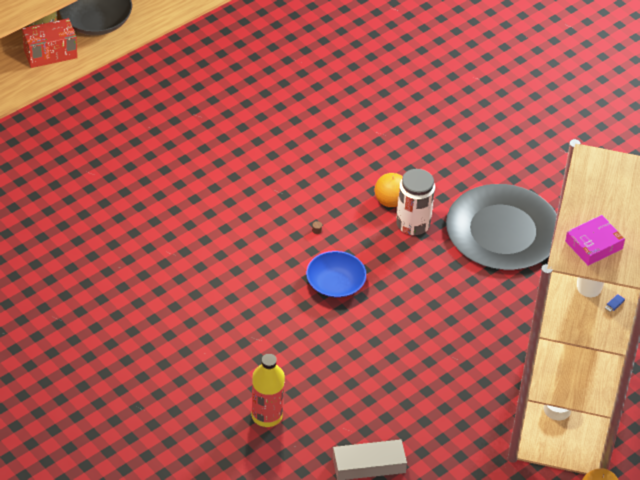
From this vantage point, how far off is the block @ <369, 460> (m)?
4.42
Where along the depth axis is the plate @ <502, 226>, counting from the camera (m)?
4.90
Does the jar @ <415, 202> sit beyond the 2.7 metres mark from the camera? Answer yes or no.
Yes.
